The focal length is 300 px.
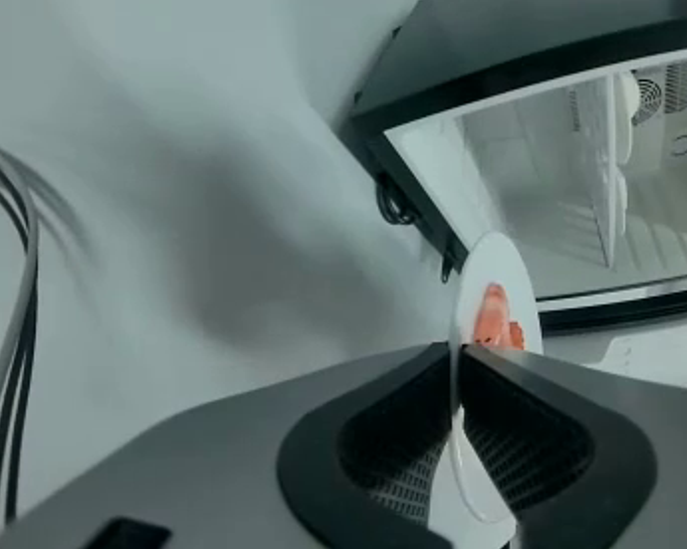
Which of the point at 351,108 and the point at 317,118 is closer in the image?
the point at 317,118

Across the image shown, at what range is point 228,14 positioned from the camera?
7.14 inches

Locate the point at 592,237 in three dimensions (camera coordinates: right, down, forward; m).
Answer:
(0.394, -0.042, 0.374)

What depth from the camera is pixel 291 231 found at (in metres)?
0.234

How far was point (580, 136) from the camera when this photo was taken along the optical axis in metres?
0.332

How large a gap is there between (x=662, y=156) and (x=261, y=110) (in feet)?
1.940

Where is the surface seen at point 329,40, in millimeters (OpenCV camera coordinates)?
(-31, -231, 257)

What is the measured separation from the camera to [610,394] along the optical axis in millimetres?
53

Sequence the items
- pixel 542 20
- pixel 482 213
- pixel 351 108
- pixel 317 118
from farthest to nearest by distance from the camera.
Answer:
pixel 482 213, pixel 351 108, pixel 317 118, pixel 542 20

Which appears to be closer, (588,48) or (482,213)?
(588,48)

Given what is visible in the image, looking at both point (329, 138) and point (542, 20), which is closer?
point (542, 20)

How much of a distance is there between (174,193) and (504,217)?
48.0 centimetres

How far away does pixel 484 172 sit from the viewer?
39.9cm

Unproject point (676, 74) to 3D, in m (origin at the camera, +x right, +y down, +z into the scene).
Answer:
(0.423, -0.252, 0.174)

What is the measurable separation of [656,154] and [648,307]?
0.268m

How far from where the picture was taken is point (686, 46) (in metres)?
0.065

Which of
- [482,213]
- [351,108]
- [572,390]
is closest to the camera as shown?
[572,390]

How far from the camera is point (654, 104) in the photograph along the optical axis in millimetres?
220

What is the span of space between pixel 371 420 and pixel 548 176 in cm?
53.9

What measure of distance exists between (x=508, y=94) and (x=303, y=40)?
0.646 feet

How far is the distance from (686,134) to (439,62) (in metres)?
0.463

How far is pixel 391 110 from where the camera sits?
199 mm

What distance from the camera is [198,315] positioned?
0.600 ft
